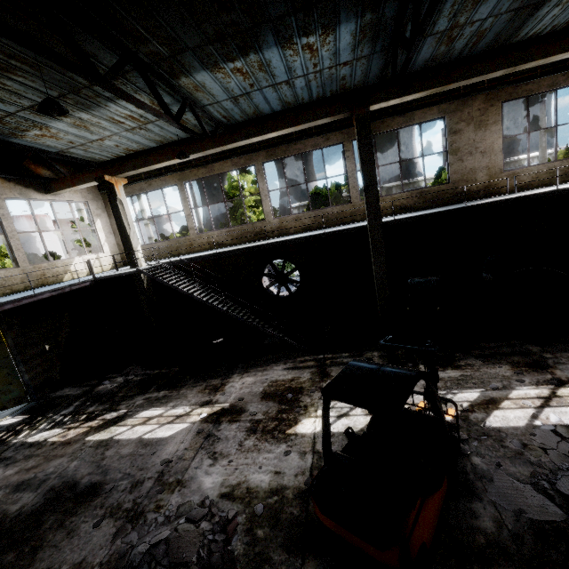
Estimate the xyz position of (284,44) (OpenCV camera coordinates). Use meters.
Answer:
(-0.01, -6.88, 8.14)

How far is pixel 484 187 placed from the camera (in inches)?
466

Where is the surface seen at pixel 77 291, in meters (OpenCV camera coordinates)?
(-9.42, 0.30, 12.97)

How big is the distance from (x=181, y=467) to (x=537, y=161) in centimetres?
6516

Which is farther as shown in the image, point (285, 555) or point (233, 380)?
point (233, 380)

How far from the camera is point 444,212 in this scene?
10188mm

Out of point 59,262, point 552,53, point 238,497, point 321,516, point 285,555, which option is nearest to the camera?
point 321,516

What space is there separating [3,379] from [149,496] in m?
8.99

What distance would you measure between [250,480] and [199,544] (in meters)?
1.43

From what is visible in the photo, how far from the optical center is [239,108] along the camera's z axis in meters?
11.6

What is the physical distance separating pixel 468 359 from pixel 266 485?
20.9ft

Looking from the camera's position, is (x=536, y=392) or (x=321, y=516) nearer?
(x=321, y=516)

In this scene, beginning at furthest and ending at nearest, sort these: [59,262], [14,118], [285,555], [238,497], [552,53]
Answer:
[59,262], [14,118], [552,53], [238,497], [285,555]

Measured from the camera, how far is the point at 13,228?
10.8m

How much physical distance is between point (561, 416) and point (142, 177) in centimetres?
1726

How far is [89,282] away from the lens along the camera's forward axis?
429 inches

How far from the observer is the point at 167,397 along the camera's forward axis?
30.0 ft

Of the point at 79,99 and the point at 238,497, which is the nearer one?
the point at 238,497

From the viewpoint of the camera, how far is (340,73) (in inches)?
408

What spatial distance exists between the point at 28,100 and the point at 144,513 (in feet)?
37.5

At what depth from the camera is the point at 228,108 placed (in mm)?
11453

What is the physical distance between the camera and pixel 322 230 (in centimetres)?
1250

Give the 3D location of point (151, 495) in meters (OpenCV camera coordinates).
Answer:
(-2.63, 4.17, 5.62)
